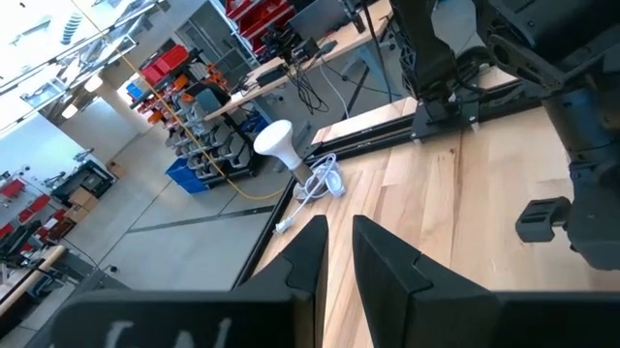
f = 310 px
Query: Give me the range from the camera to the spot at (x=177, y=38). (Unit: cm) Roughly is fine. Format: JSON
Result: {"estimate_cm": 471}
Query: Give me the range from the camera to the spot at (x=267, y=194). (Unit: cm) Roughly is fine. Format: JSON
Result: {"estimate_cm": 279}
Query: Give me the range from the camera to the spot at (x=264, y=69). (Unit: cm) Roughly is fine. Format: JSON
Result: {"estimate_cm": 245}
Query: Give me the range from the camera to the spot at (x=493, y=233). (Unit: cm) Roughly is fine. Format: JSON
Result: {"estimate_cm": 40}
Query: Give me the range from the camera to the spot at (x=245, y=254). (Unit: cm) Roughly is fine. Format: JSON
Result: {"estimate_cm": 230}
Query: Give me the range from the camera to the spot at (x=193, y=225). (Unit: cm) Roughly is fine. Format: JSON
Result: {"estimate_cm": 322}
